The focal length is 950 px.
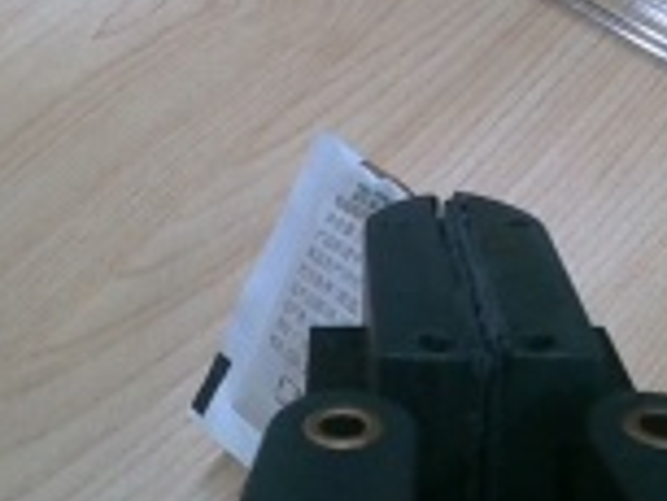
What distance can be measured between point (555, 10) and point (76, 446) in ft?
0.469

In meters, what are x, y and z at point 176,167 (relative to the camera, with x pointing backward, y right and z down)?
(-0.196, -0.032, -0.017)

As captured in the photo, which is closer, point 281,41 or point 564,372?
point 564,372

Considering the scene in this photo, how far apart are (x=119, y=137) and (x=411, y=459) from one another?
14.5 centimetres

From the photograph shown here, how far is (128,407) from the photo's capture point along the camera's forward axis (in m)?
0.170

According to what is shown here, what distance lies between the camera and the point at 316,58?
0.211m

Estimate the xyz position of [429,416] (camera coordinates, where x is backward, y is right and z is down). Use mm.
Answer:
(-81, 8, 14)

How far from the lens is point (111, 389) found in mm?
172

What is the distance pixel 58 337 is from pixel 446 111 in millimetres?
93

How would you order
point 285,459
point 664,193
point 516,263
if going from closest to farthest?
point 285,459
point 516,263
point 664,193

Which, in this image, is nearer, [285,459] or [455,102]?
[285,459]

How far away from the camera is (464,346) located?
0.081 meters

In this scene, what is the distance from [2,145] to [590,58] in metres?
0.130

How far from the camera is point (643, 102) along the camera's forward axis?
206mm

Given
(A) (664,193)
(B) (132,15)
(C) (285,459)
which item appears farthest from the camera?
(B) (132,15)

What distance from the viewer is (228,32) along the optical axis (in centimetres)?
21.5

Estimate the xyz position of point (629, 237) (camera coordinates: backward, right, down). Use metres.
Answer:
(-0.189, 0.060, -0.003)

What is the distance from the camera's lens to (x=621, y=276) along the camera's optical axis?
0.184 meters

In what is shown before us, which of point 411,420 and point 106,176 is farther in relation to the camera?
point 106,176

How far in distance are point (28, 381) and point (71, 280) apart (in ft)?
0.069

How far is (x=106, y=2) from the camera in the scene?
21.9cm

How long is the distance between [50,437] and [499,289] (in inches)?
4.17

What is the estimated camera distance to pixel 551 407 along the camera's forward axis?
0.261ft
